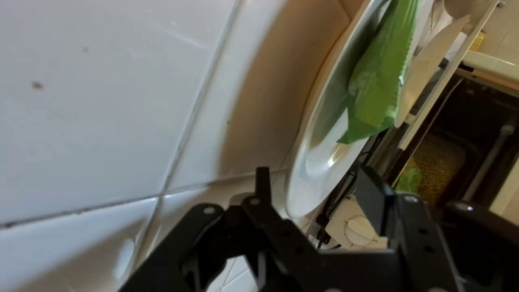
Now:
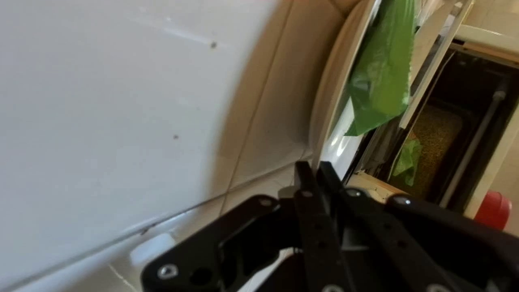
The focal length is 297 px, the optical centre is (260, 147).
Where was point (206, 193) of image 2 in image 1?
[108, 187]
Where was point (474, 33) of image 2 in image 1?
[484, 61]
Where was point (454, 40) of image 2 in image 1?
[462, 66]
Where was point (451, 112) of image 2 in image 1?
[455, 144]
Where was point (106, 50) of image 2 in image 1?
out of view
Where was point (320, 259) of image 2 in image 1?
on the gripper
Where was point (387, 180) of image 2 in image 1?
hidden
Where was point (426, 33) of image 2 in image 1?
[434, 47]
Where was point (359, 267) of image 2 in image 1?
on the gripper
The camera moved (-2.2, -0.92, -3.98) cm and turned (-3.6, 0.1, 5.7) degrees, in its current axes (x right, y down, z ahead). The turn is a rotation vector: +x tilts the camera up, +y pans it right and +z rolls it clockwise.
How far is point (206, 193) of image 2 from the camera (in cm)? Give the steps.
Match in image 1: (108, 187)
Lens distortion: small
With the camera's turn undone = (108, 187) rotated by (3.6, -0.1, -5.7) degrees = (112, 183)
Parallax in x = 112 - 206 = -94 px
Pixels from centre = 112 - 260 = -148 px
Depth = (focal length * move right - pixels from centre * move ahead) / parallax = (297 * (-2.2) - (-148) * (-3.98)) / (-94) = (-653.4 - 589.04) / (-94) = -1242.44 / (-94) = 13.2 cm
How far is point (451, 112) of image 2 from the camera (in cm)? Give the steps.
Match in image 1: (455, 144)
Lens distortion: small
With the camera's turn undone = (455, 144) rotated by (3.6, -0.1, -5.7) degrees = (453, 106)
Parallax in y = 106 - 112 = -6 px, too small to triangulate
Depth ≈ 70.0 cm
